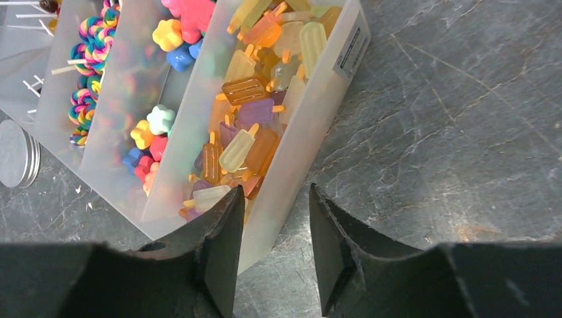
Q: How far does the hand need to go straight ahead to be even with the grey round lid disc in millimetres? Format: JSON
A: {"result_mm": 138}
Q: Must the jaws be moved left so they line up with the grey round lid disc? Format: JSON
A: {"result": true}
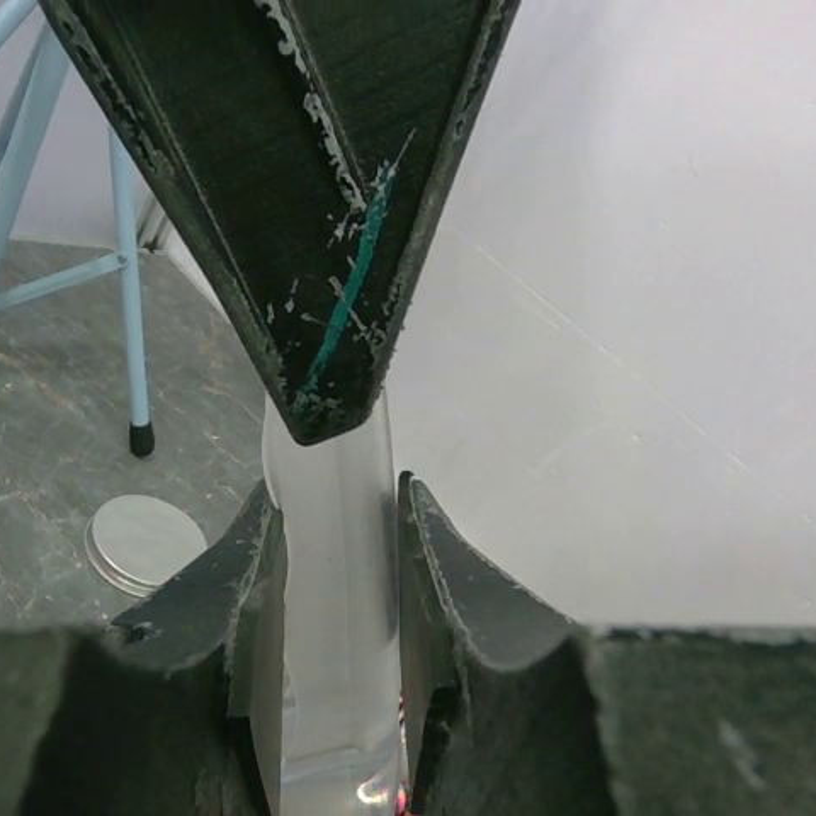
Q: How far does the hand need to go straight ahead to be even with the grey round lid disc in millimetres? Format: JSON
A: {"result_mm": 168}
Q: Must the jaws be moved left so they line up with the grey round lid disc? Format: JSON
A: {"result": true}
